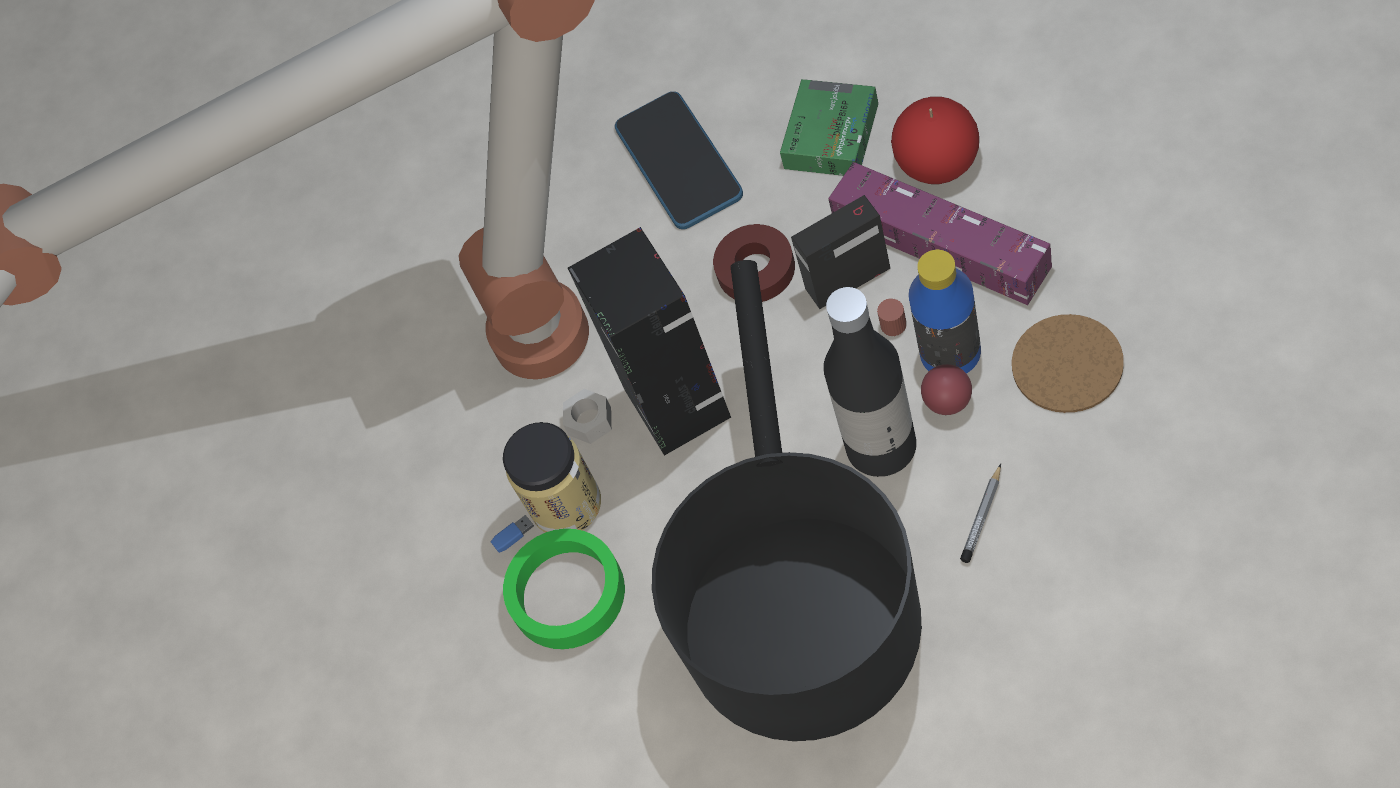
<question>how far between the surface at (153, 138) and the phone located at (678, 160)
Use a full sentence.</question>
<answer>The phone located at (678, 160) lies at a distance from the surface at (153, 138) of about 0.51 metres.</answer>
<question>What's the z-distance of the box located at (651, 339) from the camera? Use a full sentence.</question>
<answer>In camera coordinates, the box located at (651, 339) has a depth of 1.57 metres.</answer>
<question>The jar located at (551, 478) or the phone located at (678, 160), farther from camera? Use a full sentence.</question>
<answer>Looking at the jar located at (551, 478) and the phone located at (678, 160), the one further back is the phone.</answer>
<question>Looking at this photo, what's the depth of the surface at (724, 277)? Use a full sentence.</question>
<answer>The z-distance from the camera to the surface at (724, 277) is 1.76 metres.</answer>
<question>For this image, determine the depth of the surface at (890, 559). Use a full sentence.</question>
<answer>Along the camera's viewing axis, the surface at (890, 559) is 1.62 metres out.</answer>
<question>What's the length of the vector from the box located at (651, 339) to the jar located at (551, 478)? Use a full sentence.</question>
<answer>The 3D distance between the box located at (651, 339) and the jar located at (551, 478) comes to 0.14 metres.</answer>
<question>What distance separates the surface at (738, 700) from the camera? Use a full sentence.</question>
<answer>The distance between the camera and the surface at (738, 700) comes out to 1.50 metres.</answer>
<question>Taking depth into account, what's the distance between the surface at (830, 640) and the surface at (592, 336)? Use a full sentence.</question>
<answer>Measured in 3D, the distance from the surface at (830, 640) to the surface at (592, 336) is 0.37 metres.</answer>
